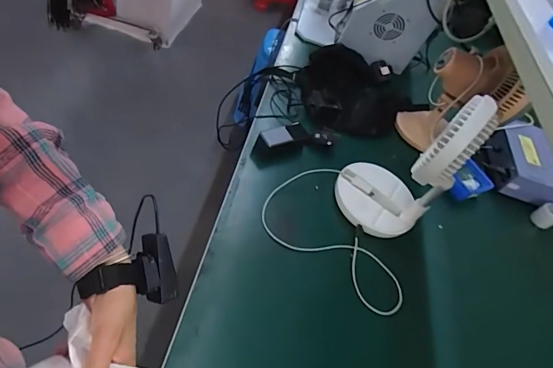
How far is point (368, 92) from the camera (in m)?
1.086
